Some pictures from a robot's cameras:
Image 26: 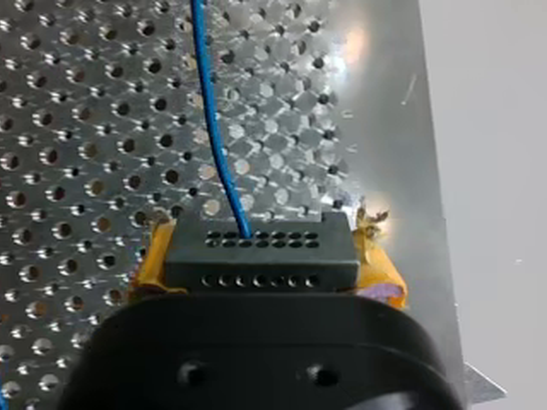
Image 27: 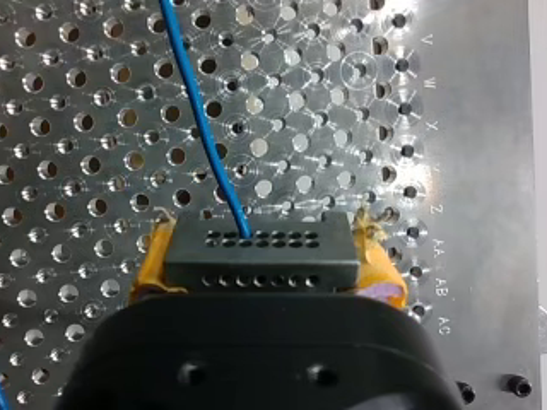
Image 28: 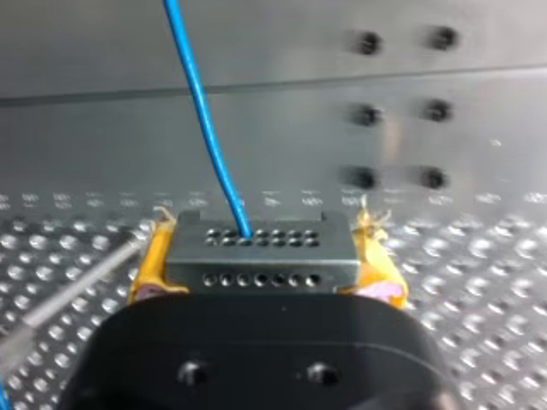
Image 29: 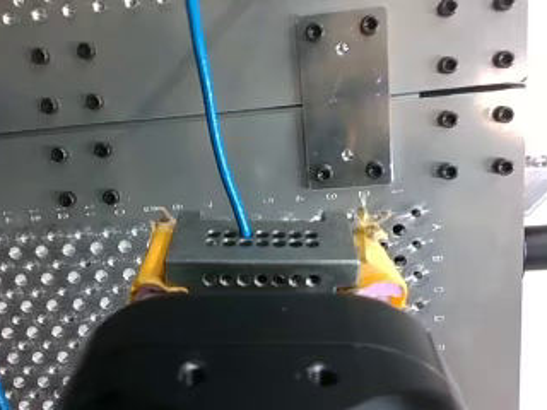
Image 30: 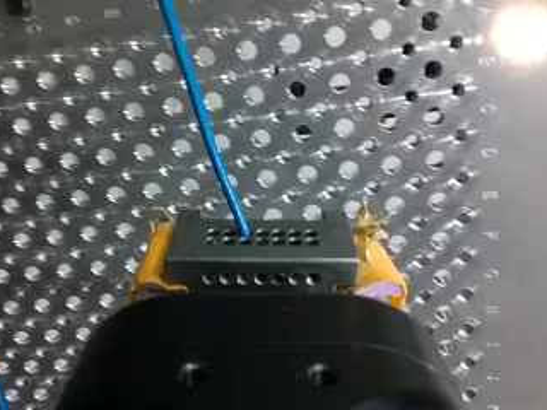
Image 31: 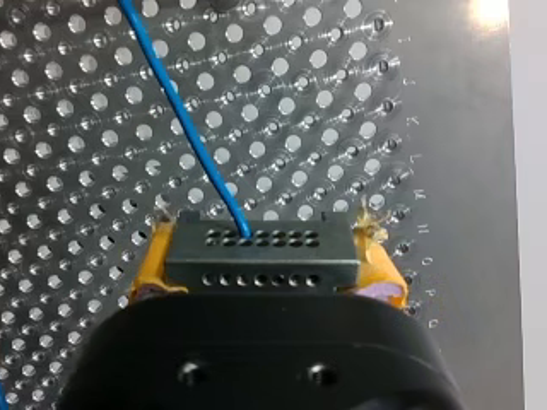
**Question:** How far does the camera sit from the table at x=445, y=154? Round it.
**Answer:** 11 in

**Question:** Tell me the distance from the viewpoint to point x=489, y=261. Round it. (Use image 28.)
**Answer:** 10 in

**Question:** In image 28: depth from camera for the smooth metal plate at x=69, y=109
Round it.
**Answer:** 11 in

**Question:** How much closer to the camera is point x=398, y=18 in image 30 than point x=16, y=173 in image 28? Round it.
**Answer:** 3 in

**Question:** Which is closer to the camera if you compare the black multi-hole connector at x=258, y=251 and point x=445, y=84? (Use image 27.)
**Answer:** the black multi-hole connector at x=258, y=251

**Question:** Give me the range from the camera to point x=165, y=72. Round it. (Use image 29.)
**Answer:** 12 in

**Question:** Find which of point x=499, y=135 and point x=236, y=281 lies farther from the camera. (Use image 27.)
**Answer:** point x=499, y=135

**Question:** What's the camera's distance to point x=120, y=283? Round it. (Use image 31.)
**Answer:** 12 in

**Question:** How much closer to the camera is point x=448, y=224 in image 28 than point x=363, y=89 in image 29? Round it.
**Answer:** 2 in

